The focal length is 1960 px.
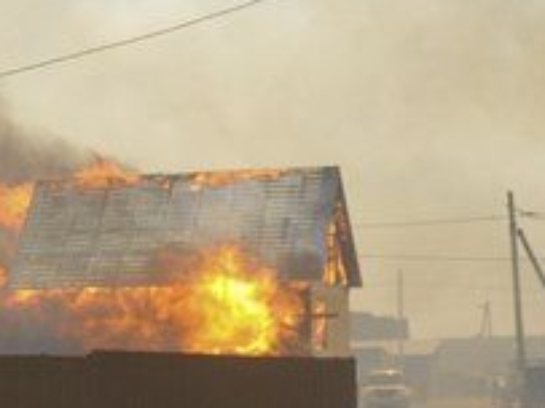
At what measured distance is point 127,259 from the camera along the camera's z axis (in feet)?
198

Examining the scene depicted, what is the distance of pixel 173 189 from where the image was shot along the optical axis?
6213cm

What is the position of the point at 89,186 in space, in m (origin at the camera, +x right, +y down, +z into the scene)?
(-5.89, -0.57, 63.32)

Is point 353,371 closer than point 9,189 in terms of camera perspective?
Yes

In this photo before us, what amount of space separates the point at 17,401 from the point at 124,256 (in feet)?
112

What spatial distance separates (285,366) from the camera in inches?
1577

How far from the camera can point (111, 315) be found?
198ft

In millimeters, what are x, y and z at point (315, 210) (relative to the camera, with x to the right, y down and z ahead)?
(1293, 207, 59939)

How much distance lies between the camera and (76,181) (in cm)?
6404

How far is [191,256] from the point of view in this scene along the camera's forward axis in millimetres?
59665

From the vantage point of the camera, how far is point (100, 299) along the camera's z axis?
60.7m

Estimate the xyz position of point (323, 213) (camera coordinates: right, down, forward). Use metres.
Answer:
(1.54, 0.29, 59.89)

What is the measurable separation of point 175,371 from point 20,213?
32.4 m

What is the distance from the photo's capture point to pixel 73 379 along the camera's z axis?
28.4m

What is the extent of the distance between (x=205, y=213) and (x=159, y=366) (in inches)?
1141

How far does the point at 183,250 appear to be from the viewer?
59.9 metres

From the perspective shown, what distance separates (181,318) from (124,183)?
21.6ft

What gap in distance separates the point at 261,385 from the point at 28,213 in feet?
89.2

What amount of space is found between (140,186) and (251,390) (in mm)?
26109
